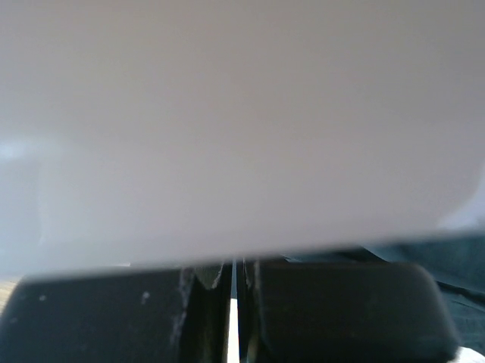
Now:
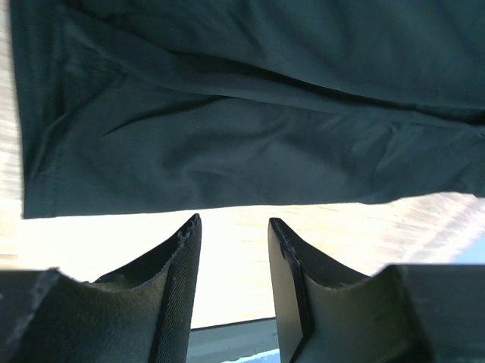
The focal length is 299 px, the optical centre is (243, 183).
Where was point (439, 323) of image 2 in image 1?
on the gripper
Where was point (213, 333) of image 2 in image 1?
out of view
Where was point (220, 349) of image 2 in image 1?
out of view
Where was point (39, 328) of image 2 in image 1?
on the gripper
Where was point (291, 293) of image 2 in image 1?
on the gripper
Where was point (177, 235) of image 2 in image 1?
on the gripper
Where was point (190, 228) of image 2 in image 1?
on the gripper
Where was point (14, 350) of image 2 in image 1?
on the gripper
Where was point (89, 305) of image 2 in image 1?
on the gripper
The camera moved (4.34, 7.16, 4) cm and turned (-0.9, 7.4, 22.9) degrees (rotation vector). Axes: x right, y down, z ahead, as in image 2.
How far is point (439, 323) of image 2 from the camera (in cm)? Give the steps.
Match in image 1: it moves with the camera, so can't triangulate
Estimated depth ≈ 3.1 cm
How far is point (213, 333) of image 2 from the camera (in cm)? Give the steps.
Match in image 1: out of view, so can't triangulate
Estimated depth ≈ 38.0 cm
